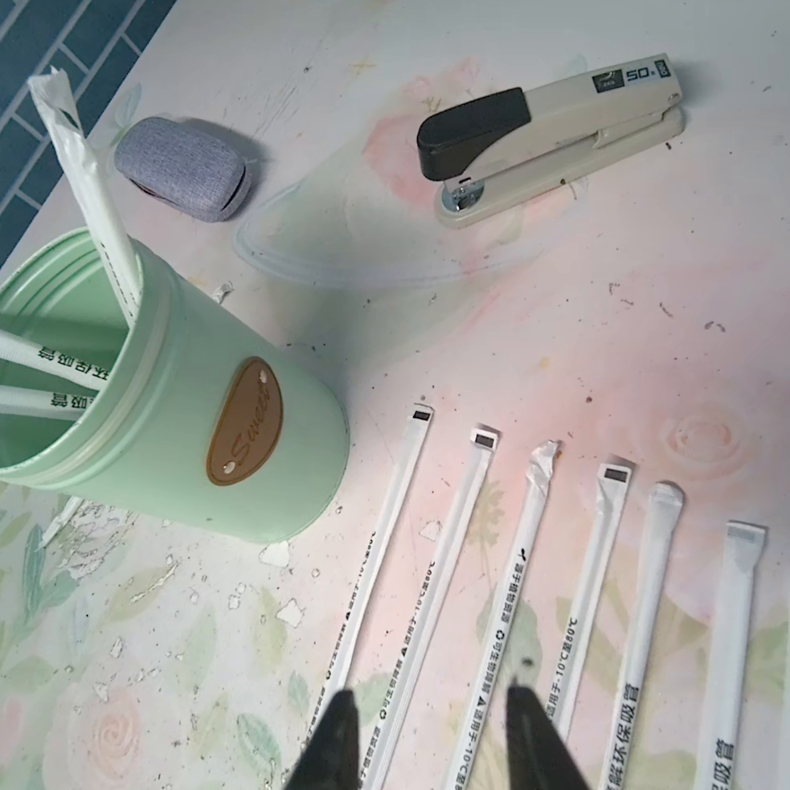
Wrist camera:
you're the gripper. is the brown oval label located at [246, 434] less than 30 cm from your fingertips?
Yes
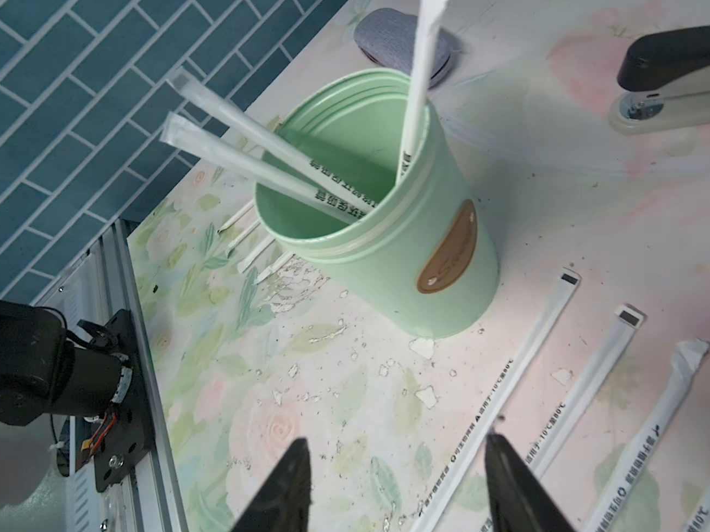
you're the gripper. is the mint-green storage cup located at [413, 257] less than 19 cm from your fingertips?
Yes
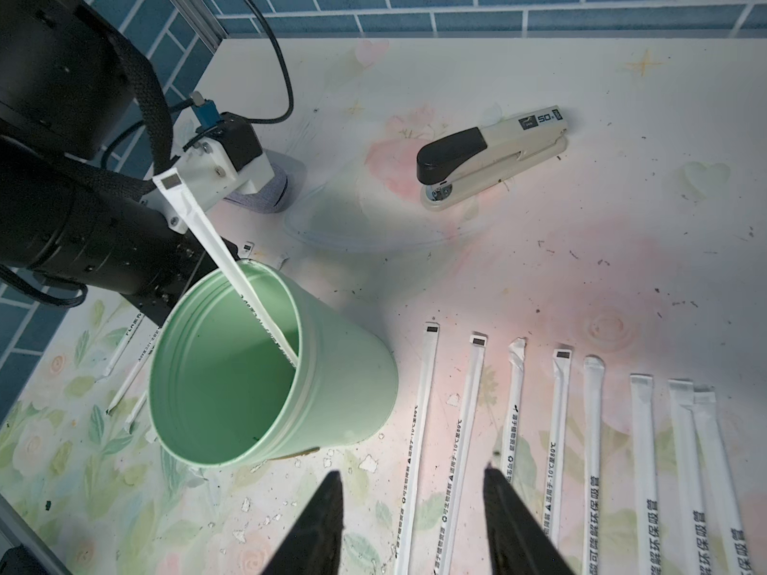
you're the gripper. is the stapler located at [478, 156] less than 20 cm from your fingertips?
No
